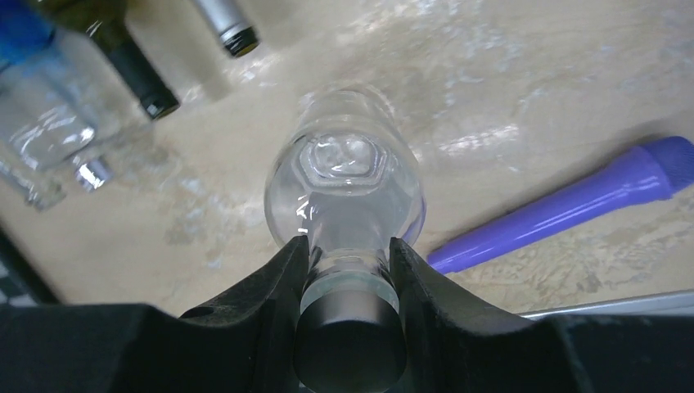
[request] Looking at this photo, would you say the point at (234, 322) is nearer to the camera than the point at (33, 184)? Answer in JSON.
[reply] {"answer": true}
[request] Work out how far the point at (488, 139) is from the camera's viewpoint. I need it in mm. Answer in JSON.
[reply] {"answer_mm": 322}
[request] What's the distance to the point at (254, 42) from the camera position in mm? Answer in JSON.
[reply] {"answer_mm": 262}
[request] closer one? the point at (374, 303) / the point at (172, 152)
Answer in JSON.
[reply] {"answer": "point at (374, 303)"}
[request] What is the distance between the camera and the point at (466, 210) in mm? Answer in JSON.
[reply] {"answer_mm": 353}
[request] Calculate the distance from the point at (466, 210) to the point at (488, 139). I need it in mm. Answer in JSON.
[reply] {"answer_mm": 73}
